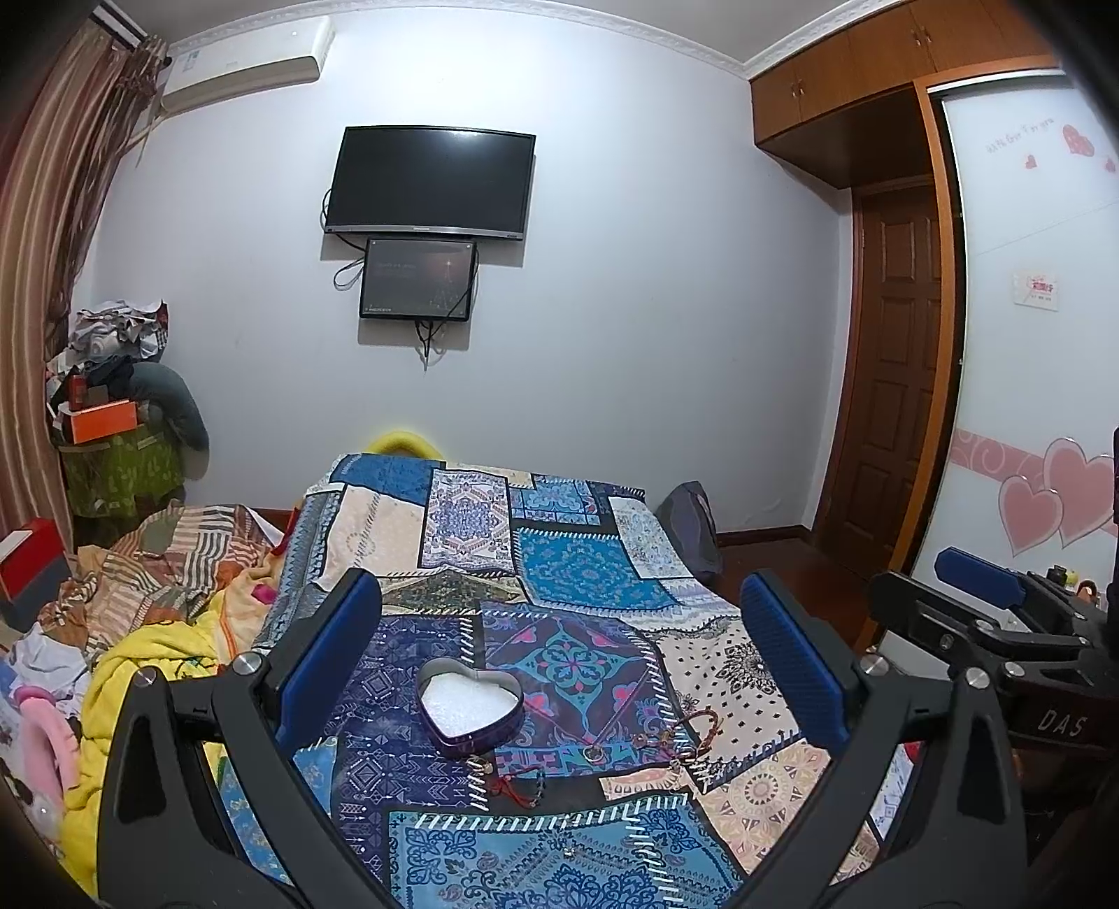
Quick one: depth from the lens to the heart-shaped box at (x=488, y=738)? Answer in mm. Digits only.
304
